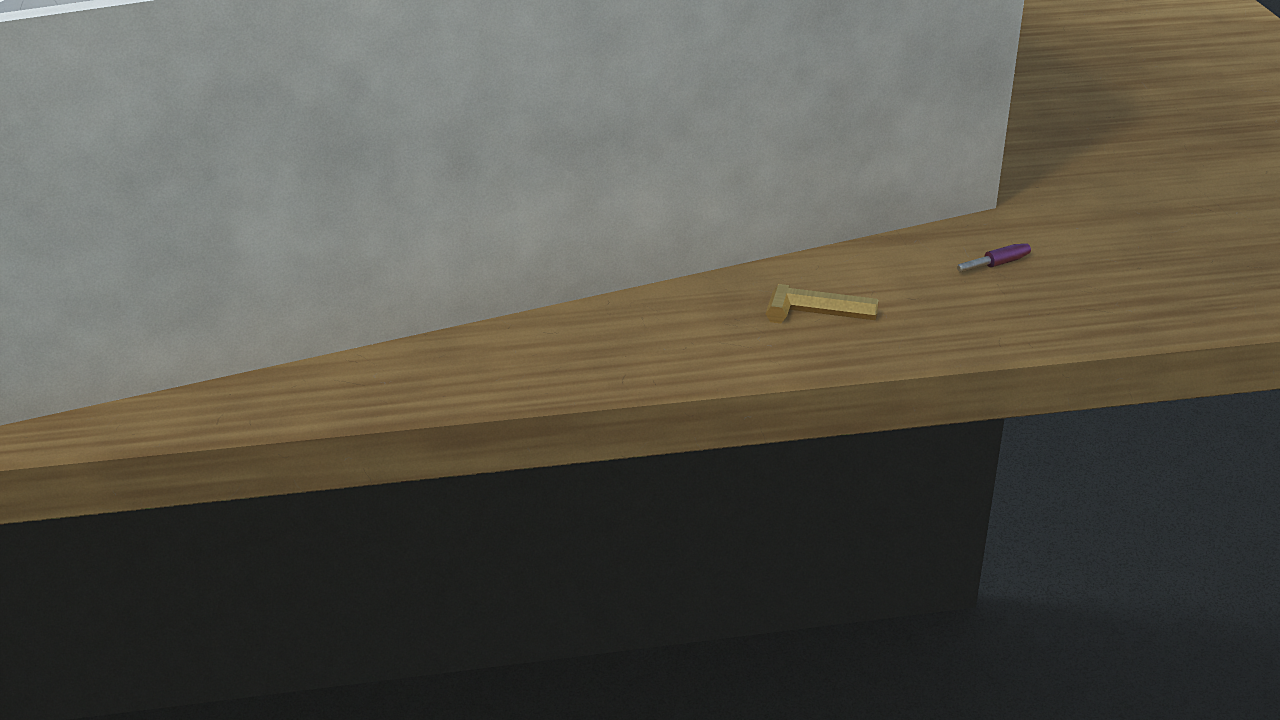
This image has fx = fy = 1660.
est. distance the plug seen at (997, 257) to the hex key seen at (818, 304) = 10cm
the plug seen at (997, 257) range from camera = 79cm
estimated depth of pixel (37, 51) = 61cm
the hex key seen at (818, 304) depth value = 76cm
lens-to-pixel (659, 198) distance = 76cm
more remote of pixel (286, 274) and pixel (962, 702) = Pixel (962, 702)
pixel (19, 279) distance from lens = 66cm
